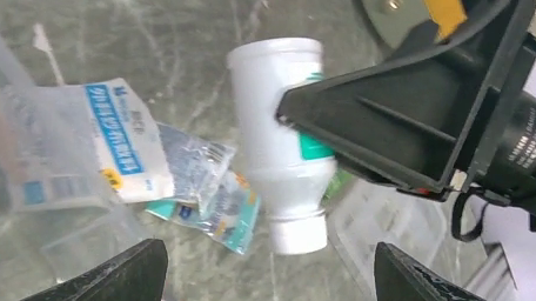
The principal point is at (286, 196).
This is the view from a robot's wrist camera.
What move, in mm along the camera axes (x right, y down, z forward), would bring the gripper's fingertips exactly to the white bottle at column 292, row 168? (1, -31, 58)
